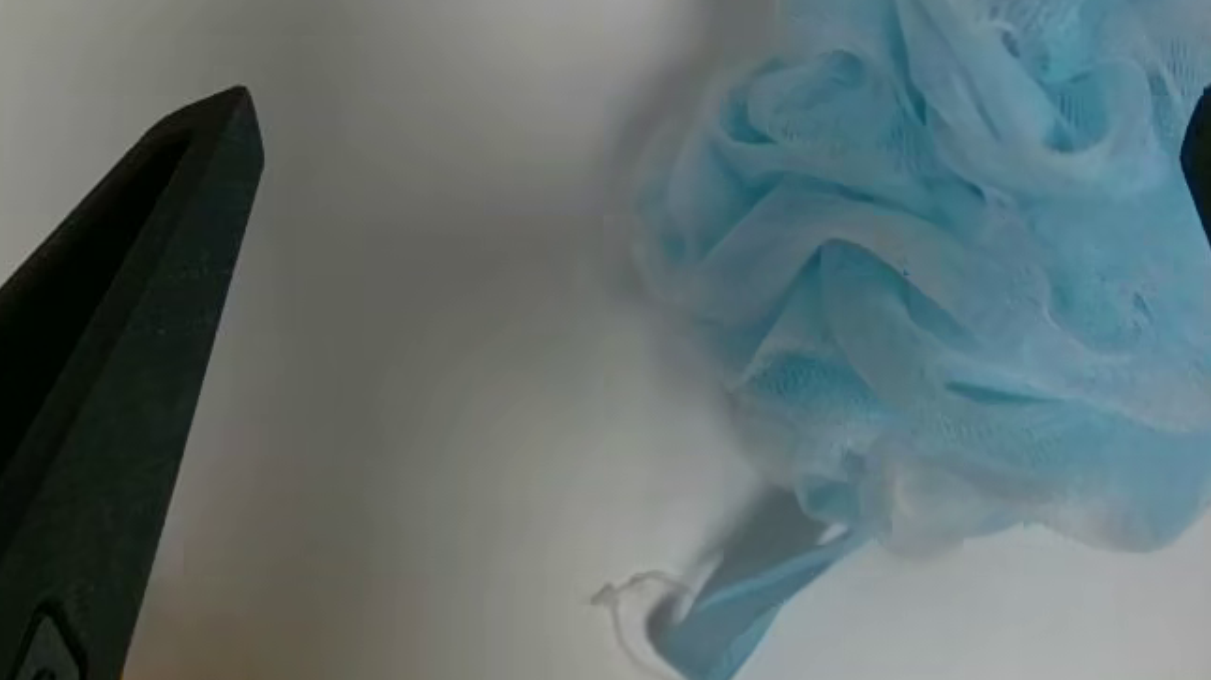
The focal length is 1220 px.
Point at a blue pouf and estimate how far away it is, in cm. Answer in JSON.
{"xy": [1018, 227], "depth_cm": 18.7}
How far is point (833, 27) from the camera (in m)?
0.217
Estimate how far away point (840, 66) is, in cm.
21.3
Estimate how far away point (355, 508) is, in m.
0.292
